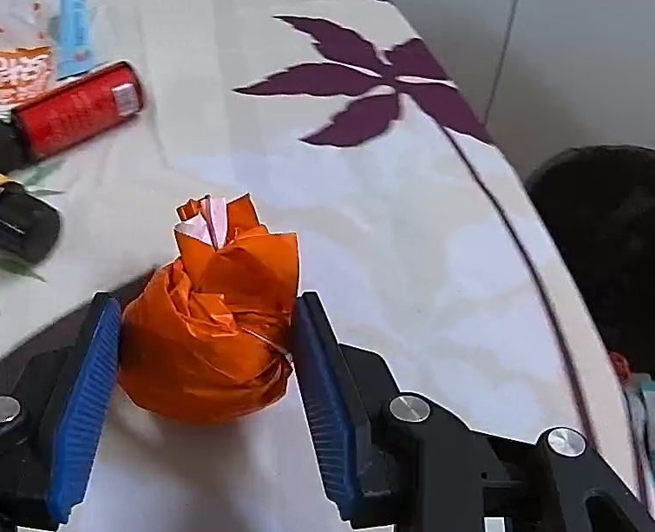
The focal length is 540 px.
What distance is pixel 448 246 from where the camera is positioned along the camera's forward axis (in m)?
0.178

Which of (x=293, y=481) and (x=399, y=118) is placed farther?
(x=399, y=118)

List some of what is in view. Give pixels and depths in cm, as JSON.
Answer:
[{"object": "counter", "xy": [378, 222], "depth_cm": 18.2}]

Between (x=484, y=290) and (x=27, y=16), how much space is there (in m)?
0.238

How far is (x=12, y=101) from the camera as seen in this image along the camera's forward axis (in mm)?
205

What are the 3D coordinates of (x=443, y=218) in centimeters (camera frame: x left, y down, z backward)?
(-4.1, -1.6, -18.5)

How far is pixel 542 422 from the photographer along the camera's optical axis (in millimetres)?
140

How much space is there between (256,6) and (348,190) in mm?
160

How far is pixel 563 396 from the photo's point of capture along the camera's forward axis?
0.145 m

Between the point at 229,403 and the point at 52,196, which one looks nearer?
the point at 229,403

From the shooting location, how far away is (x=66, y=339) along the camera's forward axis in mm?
140

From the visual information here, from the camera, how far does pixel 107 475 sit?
0.119m

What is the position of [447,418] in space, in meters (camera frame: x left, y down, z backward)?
(-0.020, 0.025, -0.084)

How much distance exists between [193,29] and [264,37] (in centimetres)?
4.0

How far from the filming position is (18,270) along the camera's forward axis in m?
0.153

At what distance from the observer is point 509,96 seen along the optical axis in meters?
0.654

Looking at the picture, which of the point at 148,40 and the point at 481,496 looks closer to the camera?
the point at 481,496

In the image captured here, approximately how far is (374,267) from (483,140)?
0.087m
